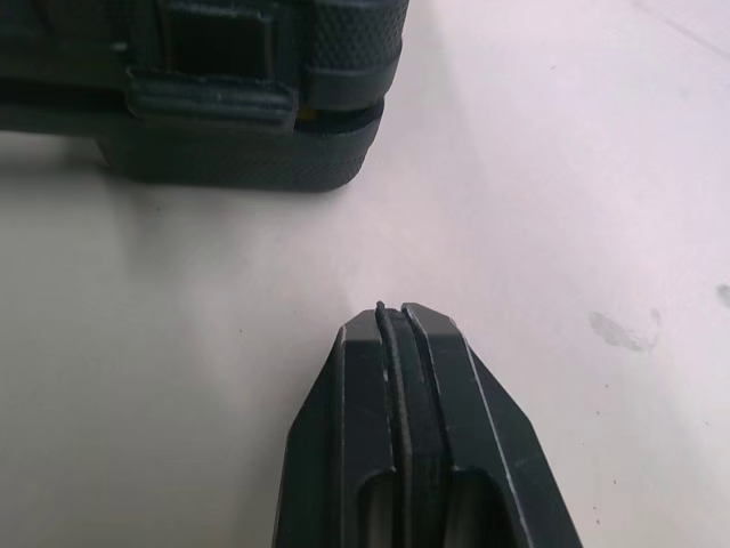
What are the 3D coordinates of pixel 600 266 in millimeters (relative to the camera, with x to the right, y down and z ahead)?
(72, -3, 136)

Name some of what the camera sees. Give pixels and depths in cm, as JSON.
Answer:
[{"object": "latch", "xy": [211, 96], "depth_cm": 7.8}]

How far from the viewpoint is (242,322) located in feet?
0.342

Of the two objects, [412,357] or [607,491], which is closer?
[412,357]

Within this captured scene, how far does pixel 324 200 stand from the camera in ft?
0.410

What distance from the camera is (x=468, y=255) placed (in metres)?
0.128

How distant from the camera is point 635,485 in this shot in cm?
10.6

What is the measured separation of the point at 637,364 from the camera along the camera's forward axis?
0.123 meters

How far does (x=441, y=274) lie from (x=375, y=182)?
34 millimetres

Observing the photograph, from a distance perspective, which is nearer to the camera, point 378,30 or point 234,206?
point 378,30

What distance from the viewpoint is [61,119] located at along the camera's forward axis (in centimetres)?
8.3

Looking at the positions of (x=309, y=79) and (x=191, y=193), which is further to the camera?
(x=191, y=193)

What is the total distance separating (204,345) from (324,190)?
52mm

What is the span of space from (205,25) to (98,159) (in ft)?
0.198

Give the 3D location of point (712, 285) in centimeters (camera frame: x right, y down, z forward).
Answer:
(11.2, 0.3, 14.2)

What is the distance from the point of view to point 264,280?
110 millimetres

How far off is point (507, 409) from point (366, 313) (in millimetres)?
36

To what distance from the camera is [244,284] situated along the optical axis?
0.356 feet
